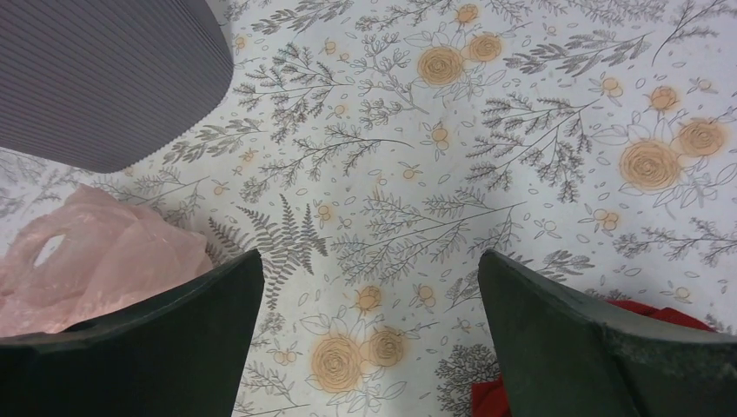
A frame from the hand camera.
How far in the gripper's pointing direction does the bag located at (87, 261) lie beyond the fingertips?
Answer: 57 mm
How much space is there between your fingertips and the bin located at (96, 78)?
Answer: 258 mm
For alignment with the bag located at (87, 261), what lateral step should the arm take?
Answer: 196 mm to the left
